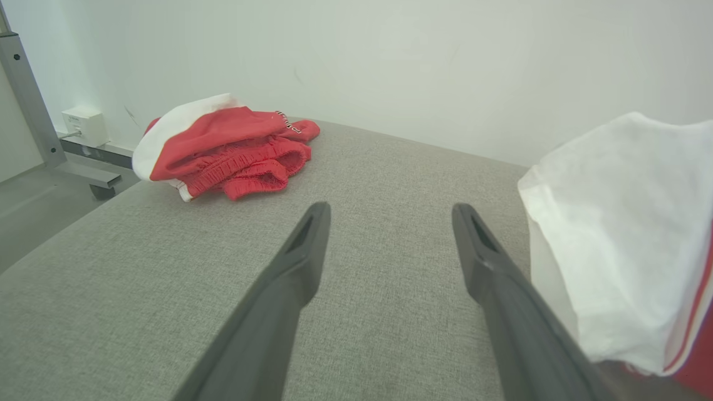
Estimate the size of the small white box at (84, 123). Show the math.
Real size ≈ 10.6 cm
Endpoints: (80, 107), (91, 146)
Size in the image = √((91 - 80)² + (146 - 107)²) = 41 px
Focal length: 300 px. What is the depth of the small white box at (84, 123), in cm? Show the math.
Depth = focal length × real size / size in the image = 300 × 10.6 / 41 = 77.6 cm
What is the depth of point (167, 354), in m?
0.179
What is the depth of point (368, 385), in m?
0.180
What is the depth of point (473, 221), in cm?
10.0
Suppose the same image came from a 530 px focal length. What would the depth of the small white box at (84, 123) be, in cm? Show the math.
Depth = focal length × real size / size in the image = 530 × 10.6 / 41 = 137.0 cm
